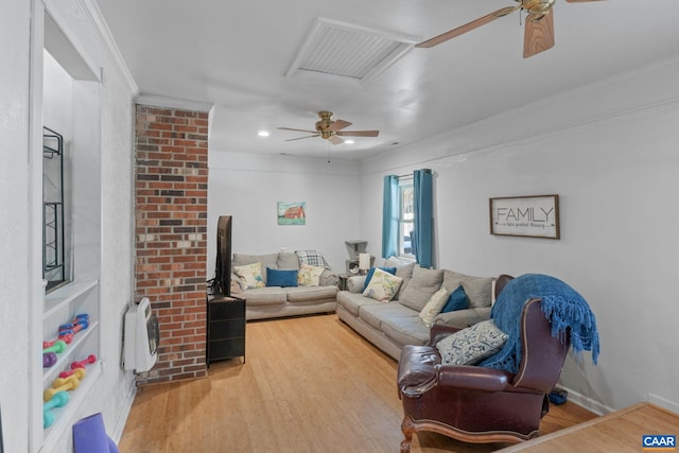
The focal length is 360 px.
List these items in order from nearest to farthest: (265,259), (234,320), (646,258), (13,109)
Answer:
(13,109)
(646,258)
(234,320)
(265,259)

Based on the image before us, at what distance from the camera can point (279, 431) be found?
8.14ft

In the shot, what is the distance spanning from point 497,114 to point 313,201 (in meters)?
3.44

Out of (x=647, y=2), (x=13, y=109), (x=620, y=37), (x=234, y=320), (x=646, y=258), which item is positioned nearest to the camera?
(x=13, y=109)

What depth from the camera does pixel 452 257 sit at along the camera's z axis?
14.3 feet

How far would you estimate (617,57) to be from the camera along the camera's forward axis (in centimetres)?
234

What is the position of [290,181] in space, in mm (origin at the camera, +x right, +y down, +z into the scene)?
(-839, -758, 6117)

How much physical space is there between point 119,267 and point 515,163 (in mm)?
3508

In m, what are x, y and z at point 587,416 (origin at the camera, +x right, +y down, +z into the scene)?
(1.88, 1.44, 2.72)

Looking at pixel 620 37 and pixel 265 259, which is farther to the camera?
pixel 265 259

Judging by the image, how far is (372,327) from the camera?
13.2 ft

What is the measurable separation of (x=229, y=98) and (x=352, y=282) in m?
2.97

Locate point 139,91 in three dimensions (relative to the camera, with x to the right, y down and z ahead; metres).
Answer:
(-1.65, -1.11, 2.96)

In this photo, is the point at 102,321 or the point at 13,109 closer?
the point at 13,109

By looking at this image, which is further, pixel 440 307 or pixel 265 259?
pixel 265 259

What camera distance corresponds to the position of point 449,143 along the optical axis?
4328 mm

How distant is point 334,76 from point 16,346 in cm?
237

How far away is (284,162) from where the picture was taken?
6059 mm

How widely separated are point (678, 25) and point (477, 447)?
2.72 meters

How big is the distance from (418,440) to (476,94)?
8.85 ft

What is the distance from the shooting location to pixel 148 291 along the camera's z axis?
3104mm

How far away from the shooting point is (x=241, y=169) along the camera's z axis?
5.79 m

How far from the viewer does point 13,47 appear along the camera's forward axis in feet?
3.40
